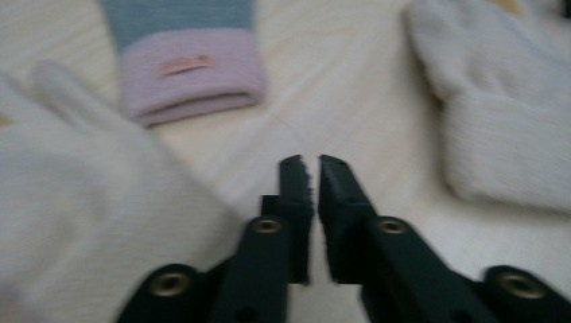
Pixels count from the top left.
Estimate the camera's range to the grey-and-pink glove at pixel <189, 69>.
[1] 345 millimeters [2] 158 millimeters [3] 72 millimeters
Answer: 2
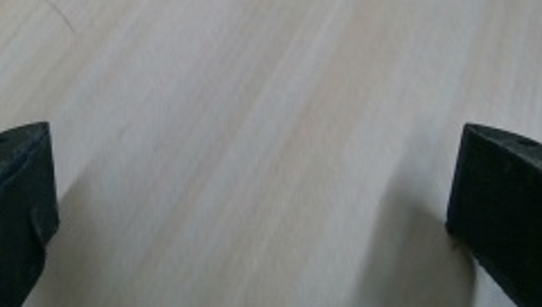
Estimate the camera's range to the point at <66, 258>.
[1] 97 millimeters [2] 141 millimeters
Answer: 1
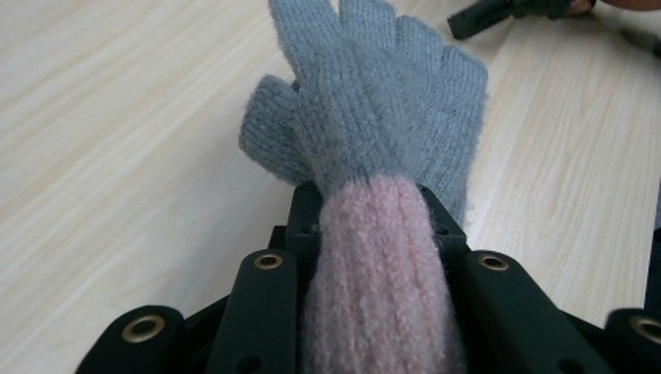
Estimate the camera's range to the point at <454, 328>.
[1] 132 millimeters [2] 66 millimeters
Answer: 2
